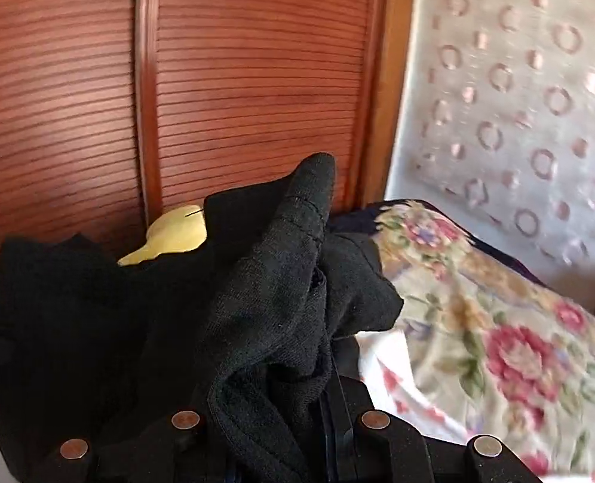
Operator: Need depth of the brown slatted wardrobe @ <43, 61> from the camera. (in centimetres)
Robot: I'd say 58.5 centimetres.
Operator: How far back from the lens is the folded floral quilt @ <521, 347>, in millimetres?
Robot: Somewhere near 832 millimetres.
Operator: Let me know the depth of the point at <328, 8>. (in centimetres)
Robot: Approximately 94.1 centimetres.
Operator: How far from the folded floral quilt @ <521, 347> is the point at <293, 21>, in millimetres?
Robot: They're about 1078 millimetres apart.
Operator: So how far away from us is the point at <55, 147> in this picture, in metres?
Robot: Depth: 0.696 metres.
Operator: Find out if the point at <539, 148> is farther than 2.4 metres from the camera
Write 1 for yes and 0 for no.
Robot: 0
